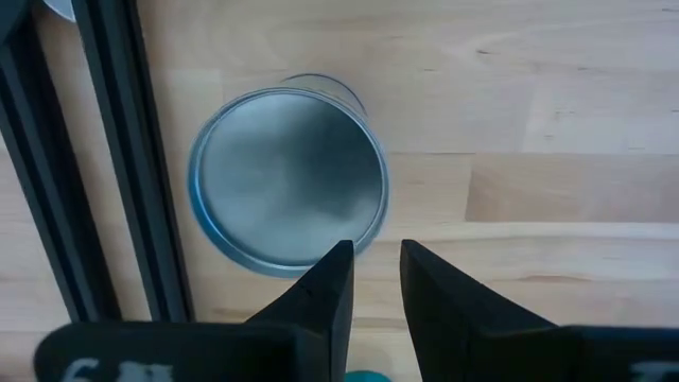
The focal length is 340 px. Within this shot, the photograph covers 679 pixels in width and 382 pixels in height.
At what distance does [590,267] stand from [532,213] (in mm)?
66

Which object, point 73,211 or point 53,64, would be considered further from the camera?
point 73,211

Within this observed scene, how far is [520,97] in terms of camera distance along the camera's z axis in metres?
0.198

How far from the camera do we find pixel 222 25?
0.603 ft

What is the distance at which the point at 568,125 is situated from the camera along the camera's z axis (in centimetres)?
20.4

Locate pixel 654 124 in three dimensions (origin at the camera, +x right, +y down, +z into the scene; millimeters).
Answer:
(187, -42, 204)

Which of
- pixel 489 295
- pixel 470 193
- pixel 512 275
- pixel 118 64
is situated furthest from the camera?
pixel 512 275

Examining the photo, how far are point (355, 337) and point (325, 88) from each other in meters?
0.185

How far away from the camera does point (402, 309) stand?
25.5 cm

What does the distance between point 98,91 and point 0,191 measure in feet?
0.328

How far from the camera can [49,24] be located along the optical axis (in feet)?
0.595

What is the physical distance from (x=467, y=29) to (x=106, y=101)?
0.197 m

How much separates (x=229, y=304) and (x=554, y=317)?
24.4 cm

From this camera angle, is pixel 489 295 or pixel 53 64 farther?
pixel 53 64

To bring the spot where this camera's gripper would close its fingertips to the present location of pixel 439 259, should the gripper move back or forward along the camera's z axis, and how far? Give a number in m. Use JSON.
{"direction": "back", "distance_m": 0.020}

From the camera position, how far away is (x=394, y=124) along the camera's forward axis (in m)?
0.204

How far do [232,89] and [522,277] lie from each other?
0.231 m

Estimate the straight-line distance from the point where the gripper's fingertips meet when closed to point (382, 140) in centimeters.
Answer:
11.2

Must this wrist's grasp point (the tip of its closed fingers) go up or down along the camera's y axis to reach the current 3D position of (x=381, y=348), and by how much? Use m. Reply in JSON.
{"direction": "down", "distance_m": 0.102}

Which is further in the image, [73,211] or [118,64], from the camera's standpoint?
[73,211]

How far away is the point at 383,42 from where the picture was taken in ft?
0.615

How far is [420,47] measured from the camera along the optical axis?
7.41 inches

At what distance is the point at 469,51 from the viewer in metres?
0.189

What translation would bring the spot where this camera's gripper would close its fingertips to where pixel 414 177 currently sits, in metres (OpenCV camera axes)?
(0.035, -0.030, 0.107)

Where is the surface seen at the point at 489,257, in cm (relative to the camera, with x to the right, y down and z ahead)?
(10.2, 4.3, 23.8)

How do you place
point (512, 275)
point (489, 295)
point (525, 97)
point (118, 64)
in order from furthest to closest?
point (512, 275), point (525, 97), point (118, 64), point (489, 295)

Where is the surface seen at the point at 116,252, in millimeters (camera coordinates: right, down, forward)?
(-154, 39, 231)
